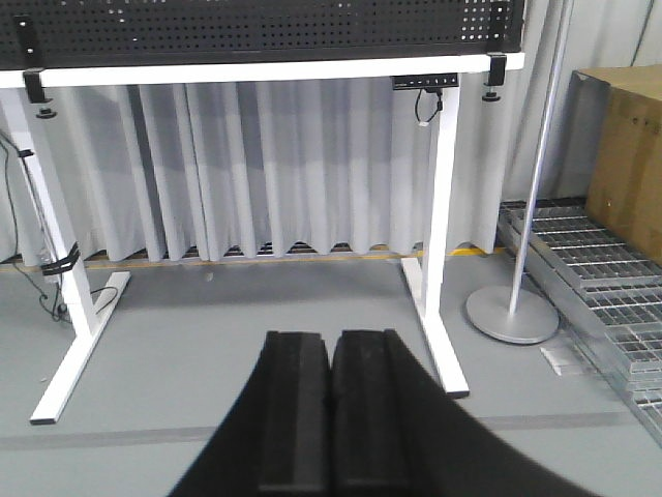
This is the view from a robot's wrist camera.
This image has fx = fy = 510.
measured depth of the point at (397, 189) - 186 centimetres
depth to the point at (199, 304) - 174 centimetres
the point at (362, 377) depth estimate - 10 centimetres
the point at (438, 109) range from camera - 123 centimetres
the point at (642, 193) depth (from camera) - 155 centimetres
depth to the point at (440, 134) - 132 centimetres
